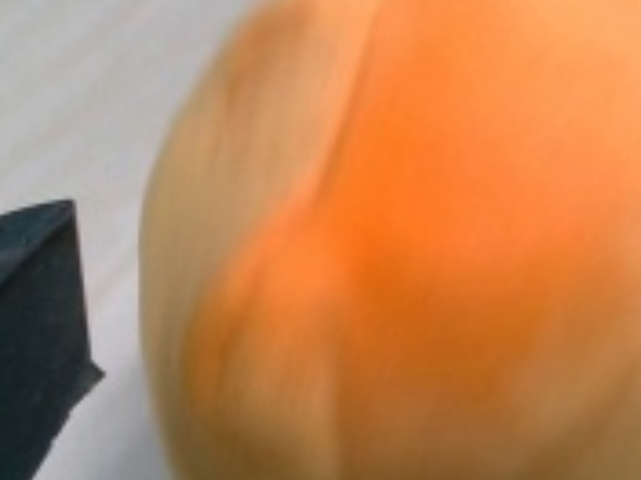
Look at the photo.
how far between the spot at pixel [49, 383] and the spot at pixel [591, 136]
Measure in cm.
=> About 6.9 cm.
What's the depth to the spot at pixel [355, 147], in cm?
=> About 9.2 cm.
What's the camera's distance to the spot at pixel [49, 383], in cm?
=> About 9.0 cm.
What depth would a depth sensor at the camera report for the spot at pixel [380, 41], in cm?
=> About 9.5 cm.
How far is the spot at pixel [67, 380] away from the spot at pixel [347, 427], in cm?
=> About 3.3 cm.
